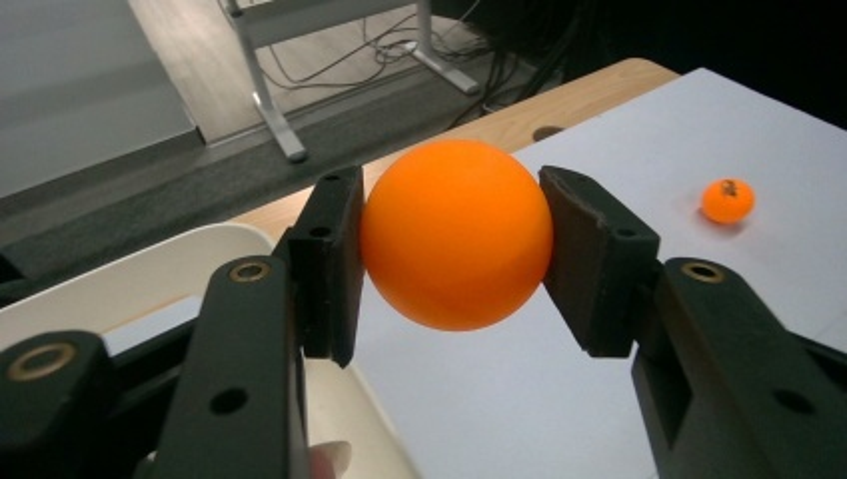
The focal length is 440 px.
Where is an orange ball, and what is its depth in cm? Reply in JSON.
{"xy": [728, 202], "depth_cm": 37.8}
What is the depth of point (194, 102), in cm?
192.2
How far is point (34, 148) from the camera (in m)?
1.429
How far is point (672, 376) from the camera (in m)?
0.076
